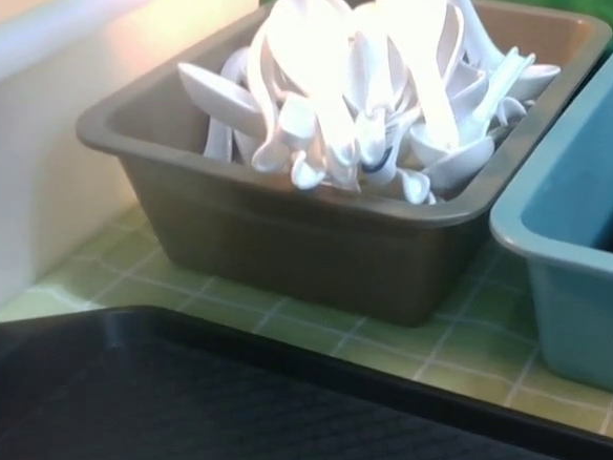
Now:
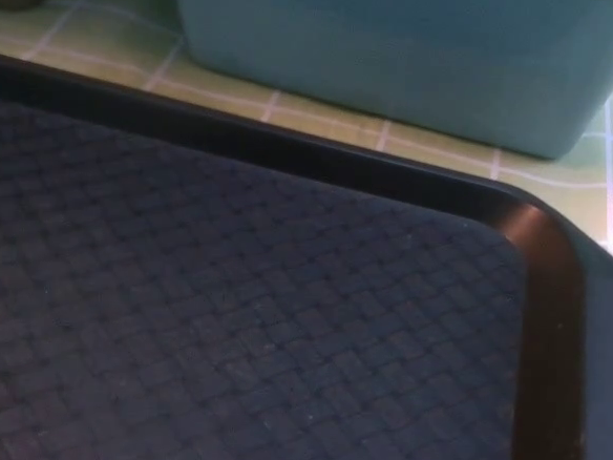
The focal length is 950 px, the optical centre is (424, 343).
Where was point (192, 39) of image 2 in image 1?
[548, 355]
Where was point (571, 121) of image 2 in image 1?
out of view
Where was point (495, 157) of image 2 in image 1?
out of view
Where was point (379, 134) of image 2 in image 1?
out of view
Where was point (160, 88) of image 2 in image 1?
[521, 396]
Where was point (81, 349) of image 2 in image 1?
out of view
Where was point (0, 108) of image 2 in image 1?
[404, 420]
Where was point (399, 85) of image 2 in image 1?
out of view
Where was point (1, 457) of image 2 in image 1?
out of view
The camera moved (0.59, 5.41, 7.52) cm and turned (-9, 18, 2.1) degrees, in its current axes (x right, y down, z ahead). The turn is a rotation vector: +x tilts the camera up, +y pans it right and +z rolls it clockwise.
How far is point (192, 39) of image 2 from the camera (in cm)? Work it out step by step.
Same point in image 1: (548, 355)
Lens distortion: small
With the camera's turn undone = (548, 355) rotated by (9, -18, -2.1) degrees = (244, 204)
Shift in y = 204 - 39 = 165 px
Pixels from centre = 204 - 343 = -139 px
Depth = (focal length * move down - pixels from centre * move ahead) / shift = (950 * 5.41 - (-139) * 7.52) / 165 = (5139.5 - (-1045.28)) / 165 = 6184.78 / 165 = 37.5 cm
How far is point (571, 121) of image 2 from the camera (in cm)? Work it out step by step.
Same point in image 1: out of view, so can't triangulate
Estimated depth ~ 37.4 cm
